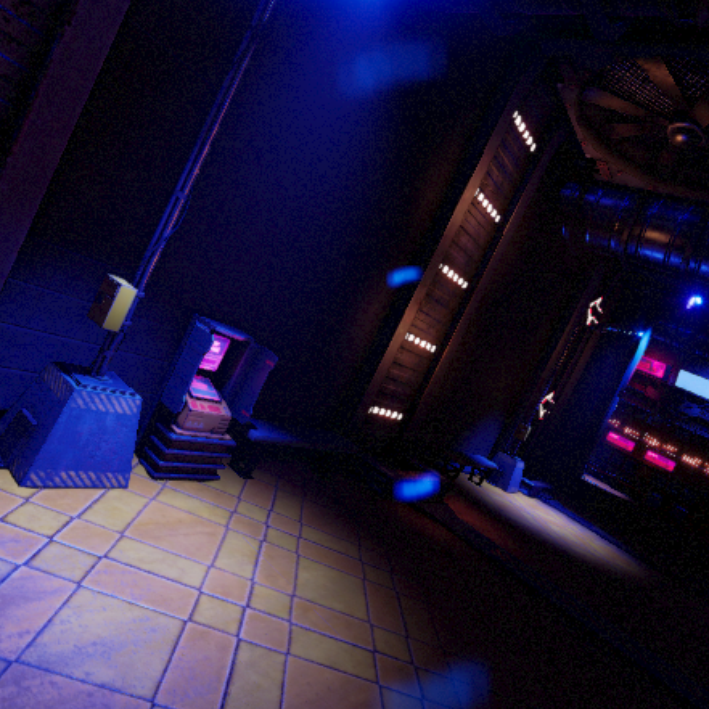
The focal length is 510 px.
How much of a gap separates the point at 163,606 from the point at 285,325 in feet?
16.7

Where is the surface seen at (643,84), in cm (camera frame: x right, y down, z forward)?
(512, -475, 866)

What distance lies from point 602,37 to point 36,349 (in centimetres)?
769

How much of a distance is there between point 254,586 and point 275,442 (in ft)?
8.91

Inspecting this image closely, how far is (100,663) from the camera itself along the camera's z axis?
3.65 m

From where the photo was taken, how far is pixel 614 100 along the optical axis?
8942 mm

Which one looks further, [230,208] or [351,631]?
[230,208]

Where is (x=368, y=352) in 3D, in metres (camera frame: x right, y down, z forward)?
(0.35, -0.02, 10.51)

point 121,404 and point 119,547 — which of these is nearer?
point 119,547

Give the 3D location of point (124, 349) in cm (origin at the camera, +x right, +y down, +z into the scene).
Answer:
(-294, -5, 710)

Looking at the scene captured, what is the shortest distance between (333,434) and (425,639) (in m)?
4.34

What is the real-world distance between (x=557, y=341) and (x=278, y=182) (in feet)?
40.0

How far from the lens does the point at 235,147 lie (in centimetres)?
704

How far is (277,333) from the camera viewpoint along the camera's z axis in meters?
8.74

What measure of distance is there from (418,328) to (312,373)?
277 centimetres

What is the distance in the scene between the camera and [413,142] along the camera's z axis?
30.1 feet

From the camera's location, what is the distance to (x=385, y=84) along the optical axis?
27.1 feet

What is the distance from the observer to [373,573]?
656cm

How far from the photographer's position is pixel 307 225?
832 cm

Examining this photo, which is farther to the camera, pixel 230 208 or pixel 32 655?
pixel 230 208

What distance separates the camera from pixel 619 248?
40.6 ft

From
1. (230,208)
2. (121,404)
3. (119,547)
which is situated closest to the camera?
(119,547)

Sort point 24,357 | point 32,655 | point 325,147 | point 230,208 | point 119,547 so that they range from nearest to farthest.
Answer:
point 32,655, point 119,547, point 24,357, point 230,208, point 325,147
